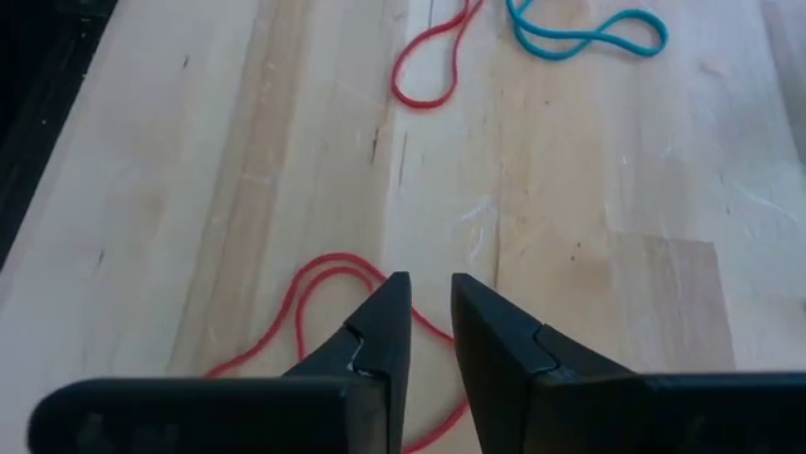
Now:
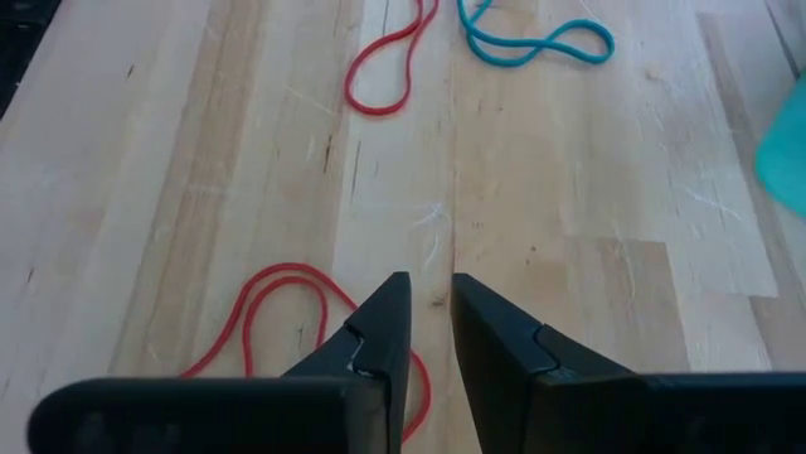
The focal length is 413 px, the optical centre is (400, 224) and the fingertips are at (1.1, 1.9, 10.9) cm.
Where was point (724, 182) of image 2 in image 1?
[782, 182]
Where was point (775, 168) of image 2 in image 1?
out of view
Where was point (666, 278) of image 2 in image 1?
[714, 278]
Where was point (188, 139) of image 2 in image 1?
[240, 130]
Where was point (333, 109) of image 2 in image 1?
[380, 101]
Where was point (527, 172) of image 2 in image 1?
[573, 167]
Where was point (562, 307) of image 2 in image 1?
[605, 303]
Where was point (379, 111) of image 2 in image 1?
[426, 104]
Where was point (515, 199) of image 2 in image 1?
[561, 195]
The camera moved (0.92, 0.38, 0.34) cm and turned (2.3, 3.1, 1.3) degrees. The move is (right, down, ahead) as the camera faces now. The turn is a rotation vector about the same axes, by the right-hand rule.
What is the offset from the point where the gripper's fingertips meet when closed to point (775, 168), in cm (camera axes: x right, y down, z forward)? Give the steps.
Same point in image 1: out of view, so can't triangulate
Estimated depth ≈ 17.6 cm
Right of the camera ≈ 16.2 cm
Down from the camera ≈ -2.4 cm
From the fingertips = (right, down, depth) - fingertips = (16.2, -2.4, 17.6) - (1.1, 1.9, 10.9) = (15.1, -4.3, 6.7) cm
Would the fingertips close on that exact spot? no
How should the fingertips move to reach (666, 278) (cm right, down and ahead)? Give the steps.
Same point in image 1: (714, 278)
Lens distortion: small
Corrected for the turn = (714, 278) rotated by (-2.3, -3.1, -1.3) degrees = (683, 286)
Shift in x = 683 - 666 = 17 px
Pixels from centre = 683 - 400 = 283 px
Depth = (focal length × move right - pixels from centre × move ahead) / shift = (413 × 0.92 - 283 × 0.34) / 17 = (379.96 - 96.22) / 17 = 283.74 / 17 = 16.7 cm
Right of the camera = (x - centre x) × depth / focal length = (666 - 400) × 16.7 / 413 = 10.8 cm
Down from the camera = (y - centre y) × depth / focal length = (278 - 224) × 16.7 / 413 = 2.2 cm
From the fingertips = (right, down, depth) - fingertips = (10.8, 2.2, 16.7) - (1.1, 1.9, 10.9) = (9.7, 0.3, 5.8) cm
Would the fingertips close on that exact spot? no
